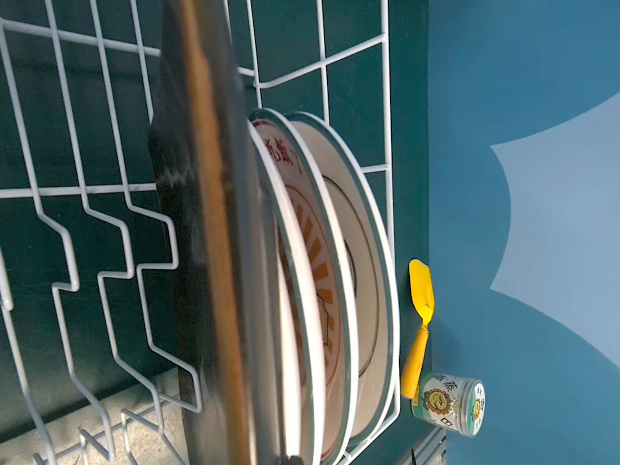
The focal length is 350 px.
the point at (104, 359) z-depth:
216 millimetres
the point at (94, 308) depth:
213 millimetres
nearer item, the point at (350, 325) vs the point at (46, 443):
the point at (350, 325)
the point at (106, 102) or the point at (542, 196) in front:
the point at (106, 102)
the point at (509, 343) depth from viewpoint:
619 millimetres
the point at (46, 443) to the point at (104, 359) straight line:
56 millimetres
